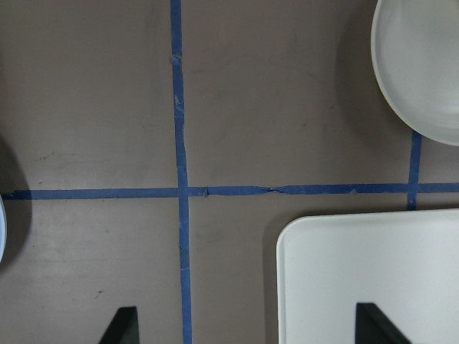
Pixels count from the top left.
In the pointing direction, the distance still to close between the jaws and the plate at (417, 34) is 19.2 centimeters.
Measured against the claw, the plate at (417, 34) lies right.
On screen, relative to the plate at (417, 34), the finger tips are lower.
